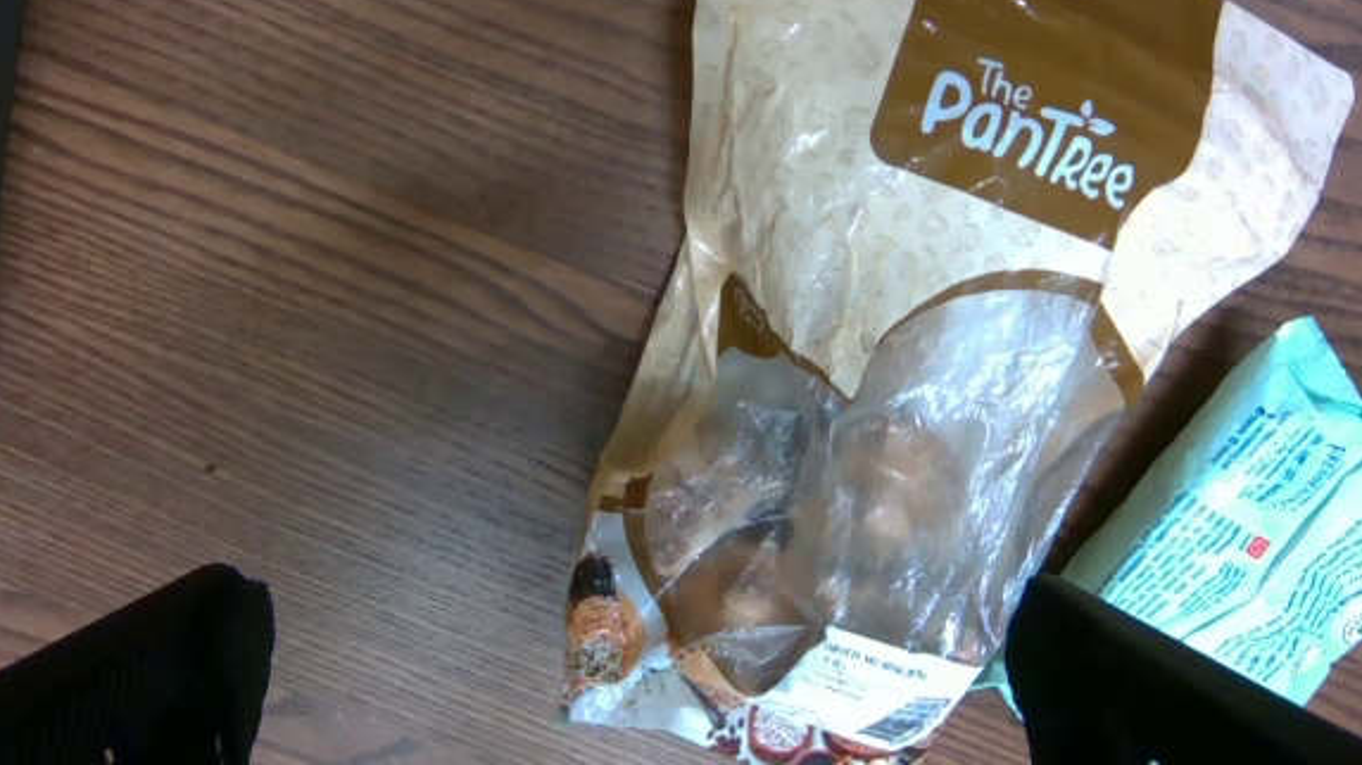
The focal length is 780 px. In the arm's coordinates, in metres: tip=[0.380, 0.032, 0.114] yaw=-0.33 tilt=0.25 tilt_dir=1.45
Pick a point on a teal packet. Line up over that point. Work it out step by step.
Teal packet: pixel (1232, 554)
Where the gripper would land: (644, 373)
Offset right in the image ≈ 0.145 m
Offset up in the image ≈ -0.036 m
Image right, in the arm's axes = (cos(yaw), sin(yaw)) = (cos(-0.33), sin(-0.33)) = (0.946, -0.324)
Image up, in the arm's axes = (-sin(yaw), cos(yaw)) = (0.324, 0.946)
Move = offset right × image right + offset up × image up = 0.145 × (0.946, -0.324) + (-0.036) × (0.324, 0.946) = (0.126, -0.081) m
Target = tip + move = (0.380, 0.032) + (0.126, -0.081) = (0.506, -0.049) m
Length of the move = √(0.126² + (-0.081)²) = 0.150 m
Already lined up (within 0.02 m)? 0.150 ≥ 0.02, so no
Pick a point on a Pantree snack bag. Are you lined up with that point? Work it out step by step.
Pantree snack bag: pixel (1011, 155)
Where the gripper would land: (644, 373)
Offset right in the image ≈ 0.076 m
Offset up in the image ≈ 0.058 m
Image right, in the arm's axes = (cos(yaw), sin(yaw)) = (cos(-0.33), sin(-0.33)) = (0.946, -0.324)
Image up, in the arm's axes = (-sin(yaw), cos(yaw)) = (0.324, 0.946)
Move = offset right × image right + offset up × image up = 0.076 × (0.946, -0.324) + 0.058 × (0.324, 0.946) = (0.091, 0.030) m
Target = tip + move = (0.380, 0.032) + (0.091, 0.030) = (0.471, 0.062) m
Length of the move = √(0.091² + 0.030²) = 0.096 m
Lined up (within 0.02 m)? 0.096 ≥ 0.02, so no
